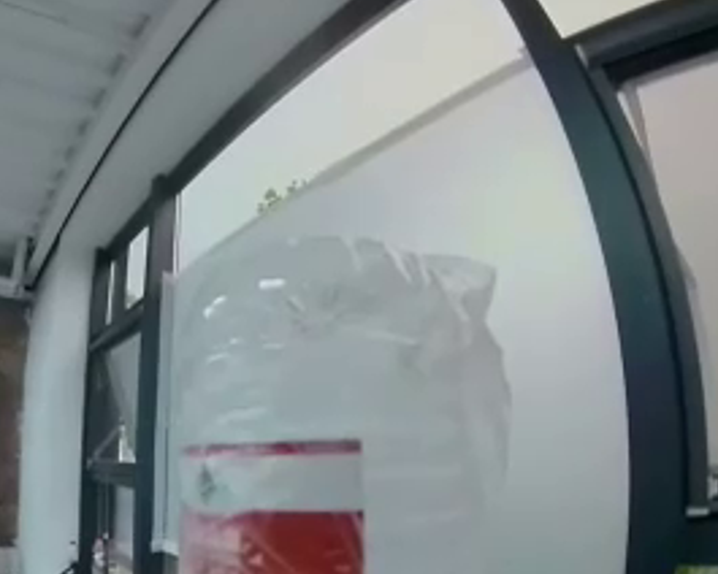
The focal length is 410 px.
Give me the direct distance from pixel <307, 174> to pixel <380, 361>.
A. 1.2 m B. 1.8 m
A.
How far off is pixel <12, 77> from whoever took this picture?
A. 0.7 m B. 1.5 m C. 3.0 m D. 0.4 m
B.
Which is farther from the spot the photo was taken from, pixel <461, 253> or pixel <6, 144>?
A. pixel <461, 253> B. pixel <6, 144>
B.
Calculate the distance from pixel <12, 77> to pixel <461, 253>.
A. 0.5 m B. 4.1 m C. 2.1 m D. 1.1 m
C.
If I'm looking through this camera, how far away is pixel <101, 52>?
A. 1.6 m B. 0.9 m
A.
depth from camera for pixel <307, 174>
A. 1.4 m B. 0.7 m C. 2.6 m
A.
Say whether pixel <47, 421> sits closer to the lens than pixel <380, 361> does.
A. No B. Yes
A.
